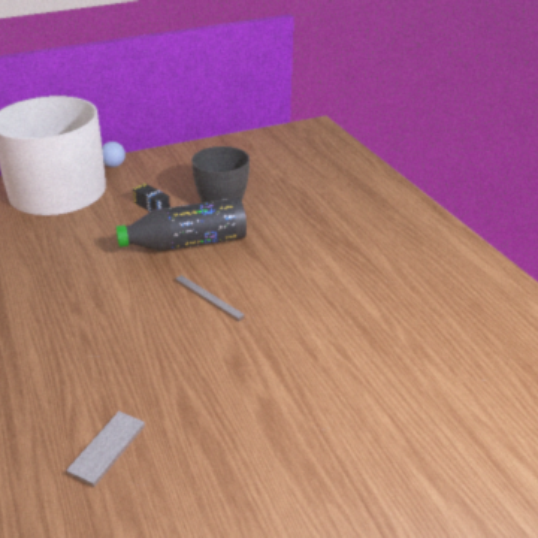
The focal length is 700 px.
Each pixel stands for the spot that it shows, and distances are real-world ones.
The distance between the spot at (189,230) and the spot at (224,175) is 111 millimeters.
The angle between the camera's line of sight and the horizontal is 35 deg.
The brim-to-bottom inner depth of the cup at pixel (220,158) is 77 millimeters.
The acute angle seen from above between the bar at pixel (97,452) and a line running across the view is 64 deg.
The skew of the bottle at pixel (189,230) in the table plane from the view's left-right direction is 17 deg.
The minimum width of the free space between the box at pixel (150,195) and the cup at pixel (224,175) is 42 millimeters.
